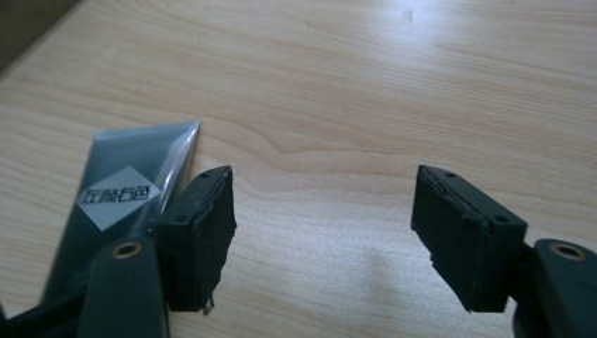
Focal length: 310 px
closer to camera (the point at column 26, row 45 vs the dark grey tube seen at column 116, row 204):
The dark grey tube seen at column 116, row 204
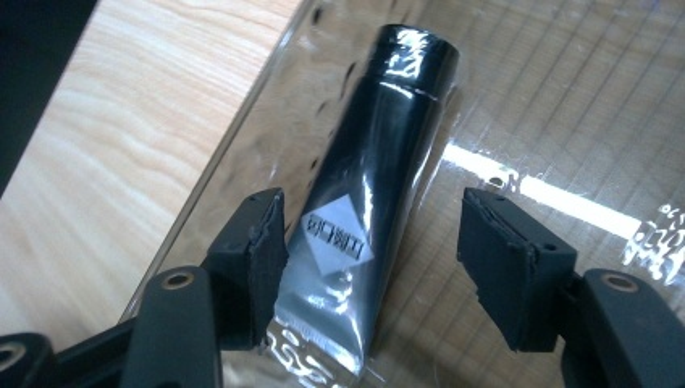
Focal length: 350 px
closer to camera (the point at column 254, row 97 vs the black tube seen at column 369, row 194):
The black tube seen at column 369, row 194
